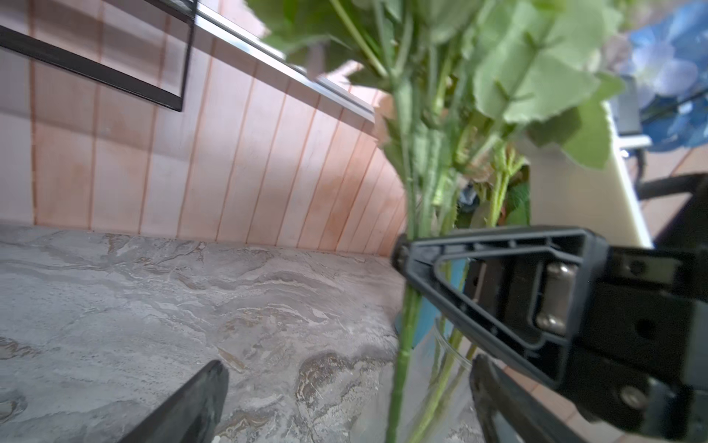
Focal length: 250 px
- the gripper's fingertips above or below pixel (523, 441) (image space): above
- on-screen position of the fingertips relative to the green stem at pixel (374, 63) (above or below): below
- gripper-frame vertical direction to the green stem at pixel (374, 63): up
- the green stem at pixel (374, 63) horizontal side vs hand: right
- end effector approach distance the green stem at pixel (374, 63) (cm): 5.3
